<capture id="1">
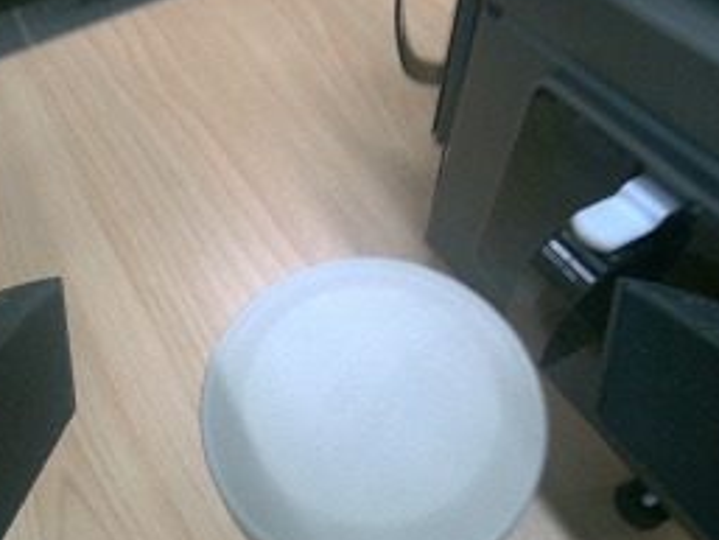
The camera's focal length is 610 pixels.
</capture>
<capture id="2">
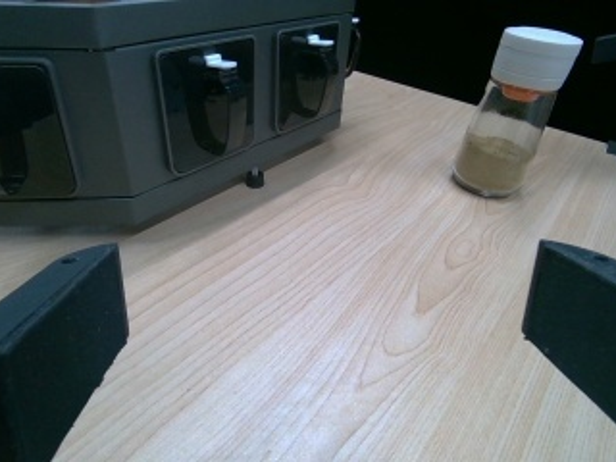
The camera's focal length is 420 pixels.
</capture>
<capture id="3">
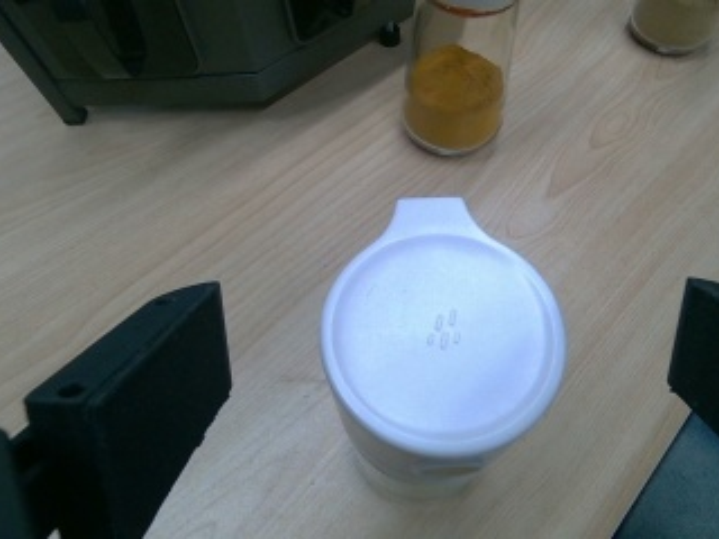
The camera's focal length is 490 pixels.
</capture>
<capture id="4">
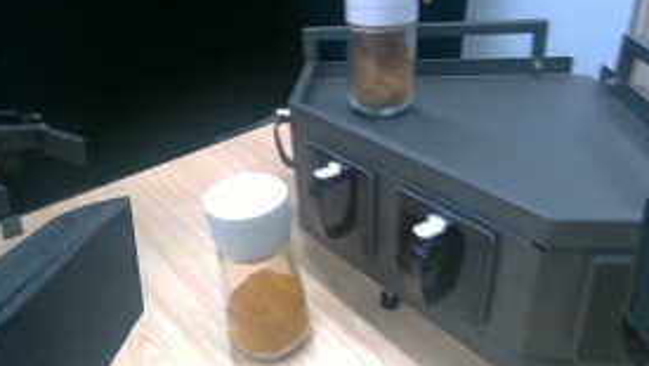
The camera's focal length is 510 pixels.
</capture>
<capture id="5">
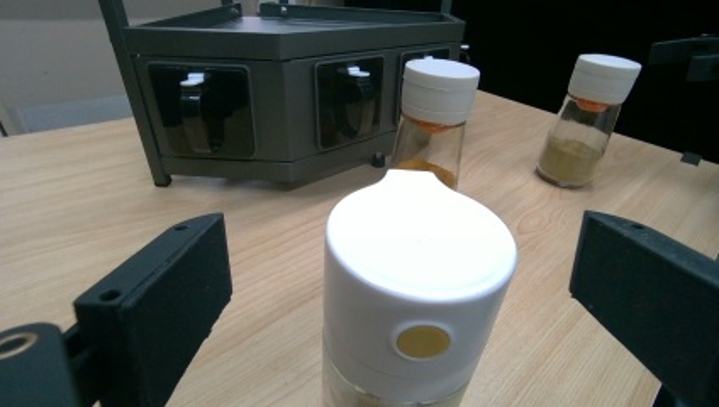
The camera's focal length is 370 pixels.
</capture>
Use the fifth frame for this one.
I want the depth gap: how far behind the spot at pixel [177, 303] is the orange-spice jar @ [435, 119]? 214 millimeters
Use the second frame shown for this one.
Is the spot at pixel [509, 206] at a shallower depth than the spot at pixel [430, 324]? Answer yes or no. no
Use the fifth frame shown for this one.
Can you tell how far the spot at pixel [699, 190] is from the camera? 447 millimeters
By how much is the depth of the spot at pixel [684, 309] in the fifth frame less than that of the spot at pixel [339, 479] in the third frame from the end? 185 millimeters
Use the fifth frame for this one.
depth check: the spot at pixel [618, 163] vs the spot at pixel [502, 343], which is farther the spot at pixel [618, 163]
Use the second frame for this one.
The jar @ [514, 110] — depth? 369 millimeters
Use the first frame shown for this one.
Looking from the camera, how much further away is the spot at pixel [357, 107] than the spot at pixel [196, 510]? 158 millimeters
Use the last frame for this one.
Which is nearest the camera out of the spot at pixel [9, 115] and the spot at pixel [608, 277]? the spot at pixel [608, 277]
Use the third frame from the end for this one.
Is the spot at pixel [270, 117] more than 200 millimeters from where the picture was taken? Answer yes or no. yes
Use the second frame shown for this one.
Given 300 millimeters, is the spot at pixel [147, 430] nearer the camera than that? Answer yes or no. yes
